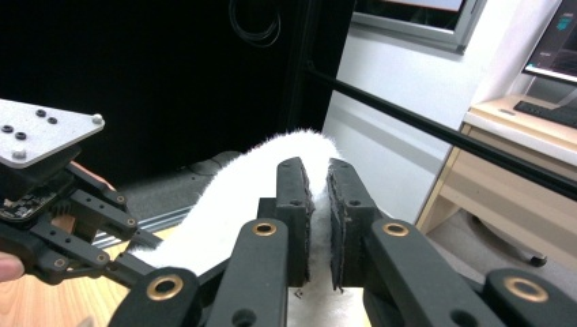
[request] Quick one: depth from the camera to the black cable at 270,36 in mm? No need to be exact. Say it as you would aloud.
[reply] One thousand four hundred eight millimetres
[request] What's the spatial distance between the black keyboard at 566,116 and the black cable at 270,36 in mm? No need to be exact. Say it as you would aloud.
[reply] One thousand two hundred seventy-one millimetres
